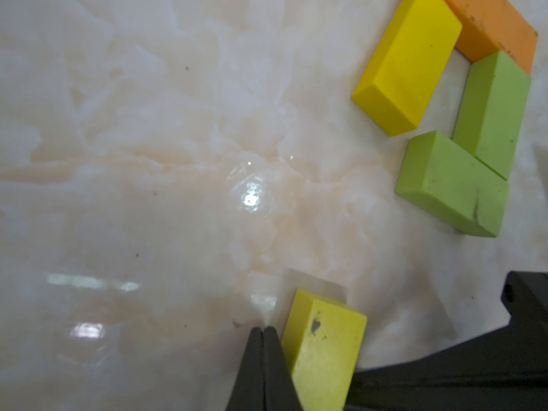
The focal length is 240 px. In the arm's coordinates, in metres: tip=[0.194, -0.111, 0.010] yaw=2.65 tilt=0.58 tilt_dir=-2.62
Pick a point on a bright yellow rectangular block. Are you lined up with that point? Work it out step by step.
Bright yellow rectangular block: at (400, 78)
Where the gripper would land: (262, 337)
Offset right in the image ≈ 0.059 m
Offset up in the image ≈ 0.102 m
Image right, in the arm's axes = (cos(yaw), sin(yaw)) = (cos(2.65), sin(2.65)) = (-0.882, 0.472)
Image up, in the arm's axes = (-sin(yaw), cos(yaw)) = (-0.472, -0.882)
Move = offset right × image right + offset up × image up = 0.059 × (-0.882, 0.472) + 0.102 × (-0.472, -0.882) = (-0.100, -0.062) m
Target = tip + move = (0.194, -0.111) + (-0.100, -0.062) = (0.094, -0.173) m
Distance to move = √((-0.100)² + (-0.062)²) = 0.118 m
Lined up (within 0.02 m)? 0.118 ≥ 0.02, so no
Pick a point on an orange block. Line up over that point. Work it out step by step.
Orange block: at (497, 30)
Where the gripper would land: (262, 337)
Offset right in the image ≈ 0.127 m
Offset up in the image ≈ 0.137 m
Image right, in the arm's axes = (cos(yaw), sin(yaw)) = (cos(2.65), sin(2.65)) = (-0.882, 0.472)
Image up, in the arm's axes = (-sin(yaw), cos(yaw)) = (-0.472, -0.882)
Move = offset right × image right + offset up × image up = 0.127 × (-0.882, 0.472) + 0.137 × (-0.472, -0.882) = (-0.177, -0.061) m
Target = tip + move = (0.194, -0.111) + (-0.177, -0.061) = (0.017, -0.172) m
Distance to move = √((-0.177)² + (-0.061)²) = 0.187 m
Already lined up (within 0.02 m)? 0.187 ≥ 0.02, so no
